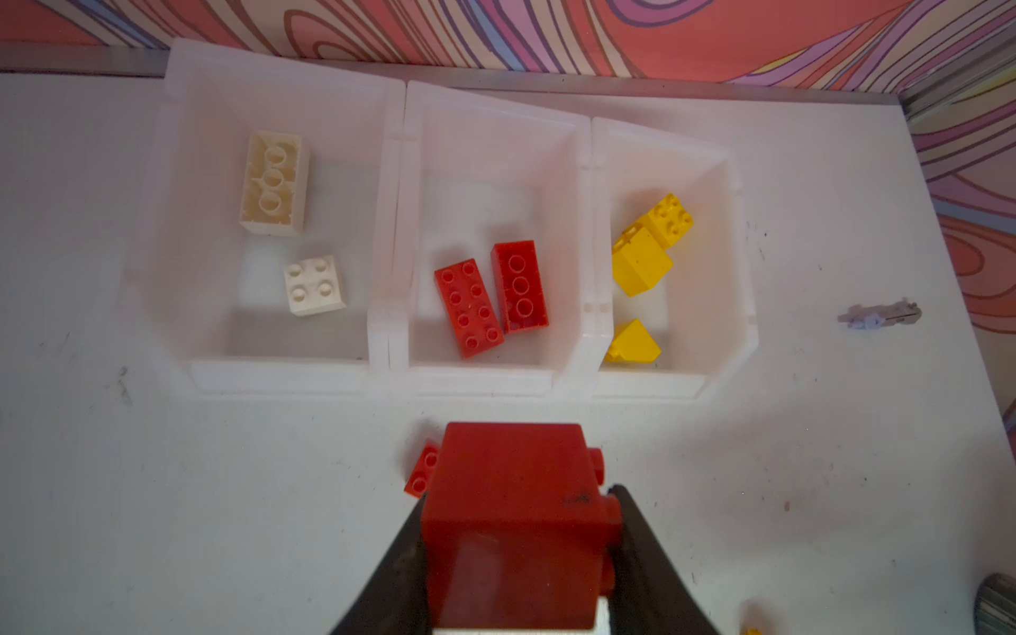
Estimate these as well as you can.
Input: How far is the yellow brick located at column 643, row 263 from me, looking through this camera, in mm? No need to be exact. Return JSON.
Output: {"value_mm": 285}
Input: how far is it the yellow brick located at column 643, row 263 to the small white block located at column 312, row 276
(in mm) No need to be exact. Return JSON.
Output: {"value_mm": 245}
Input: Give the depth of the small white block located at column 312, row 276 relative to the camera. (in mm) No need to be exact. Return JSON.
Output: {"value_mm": 241}
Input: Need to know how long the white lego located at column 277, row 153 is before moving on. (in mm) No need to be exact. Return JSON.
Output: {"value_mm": 67}
